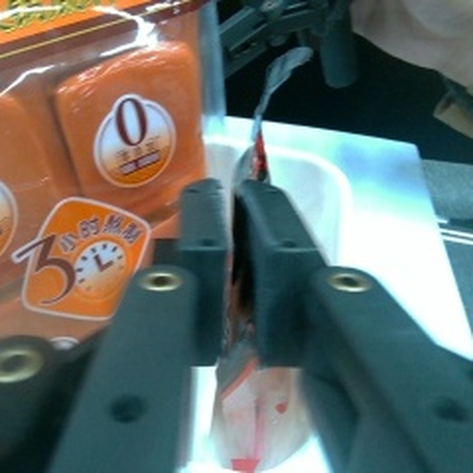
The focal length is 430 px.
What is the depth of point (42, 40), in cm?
13.7
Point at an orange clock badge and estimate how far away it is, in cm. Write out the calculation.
Pixel: (83, 257)
Opposite edges: (49, 312), (104, 203)
Apparent span = √((104 - 49)² + (312 - 203)²) = 122 px
True span ≈ 5.0 cm
Distance from the camera = focal length × true span / apparent span = 430 × 5.0 / 122 = 17.6 cm
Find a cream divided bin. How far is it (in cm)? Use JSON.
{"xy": [359, 209], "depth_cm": 32.9}
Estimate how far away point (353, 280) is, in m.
0.08
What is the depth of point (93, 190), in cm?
16.7
